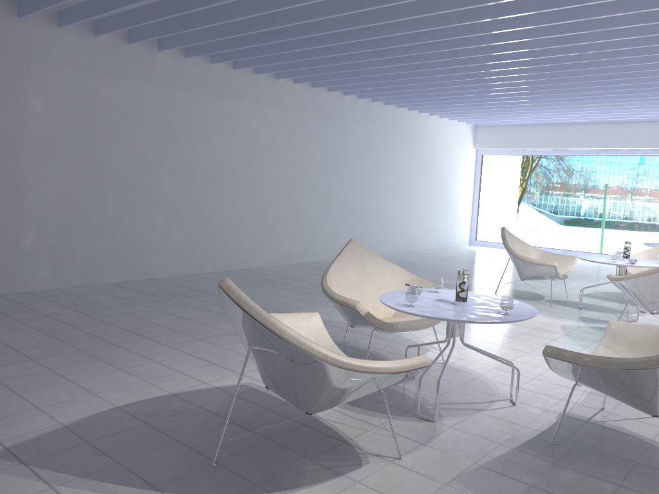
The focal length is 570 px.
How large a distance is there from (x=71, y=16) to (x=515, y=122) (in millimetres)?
8087

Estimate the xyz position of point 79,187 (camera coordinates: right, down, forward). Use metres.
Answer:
(-2.46, -0.59, 5.62)

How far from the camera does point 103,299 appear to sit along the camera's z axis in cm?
516

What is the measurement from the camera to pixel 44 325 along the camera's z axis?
13.7ft

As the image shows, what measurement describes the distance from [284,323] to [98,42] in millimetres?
4190

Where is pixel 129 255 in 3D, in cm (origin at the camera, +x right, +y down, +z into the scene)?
(-214, 9, 610)

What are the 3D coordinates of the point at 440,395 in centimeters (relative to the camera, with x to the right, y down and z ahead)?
(62, 82, 317)

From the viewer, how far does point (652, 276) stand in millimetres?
4474

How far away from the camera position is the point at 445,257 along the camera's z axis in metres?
9.63

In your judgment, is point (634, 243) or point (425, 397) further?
point (634, 243)

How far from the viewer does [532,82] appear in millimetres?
6990

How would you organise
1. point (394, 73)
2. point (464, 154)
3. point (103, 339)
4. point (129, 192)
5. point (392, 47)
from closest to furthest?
point (103, 339)
point (392, 47)
point (129, 192)
point (394, 73)
point (464, 154)

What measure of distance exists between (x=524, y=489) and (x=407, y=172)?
26.6 ft

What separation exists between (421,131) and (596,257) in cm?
505

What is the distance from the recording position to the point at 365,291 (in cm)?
392

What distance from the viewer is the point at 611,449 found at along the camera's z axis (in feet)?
8.47

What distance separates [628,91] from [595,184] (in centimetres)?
500

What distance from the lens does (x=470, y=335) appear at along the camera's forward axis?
451 cm

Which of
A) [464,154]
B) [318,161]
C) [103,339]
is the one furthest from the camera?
[464,154]

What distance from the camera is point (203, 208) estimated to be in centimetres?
677

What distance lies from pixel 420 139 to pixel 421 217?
1.41 m

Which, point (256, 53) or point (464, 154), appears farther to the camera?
point (464, 154)

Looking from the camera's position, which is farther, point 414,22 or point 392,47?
point 392,47
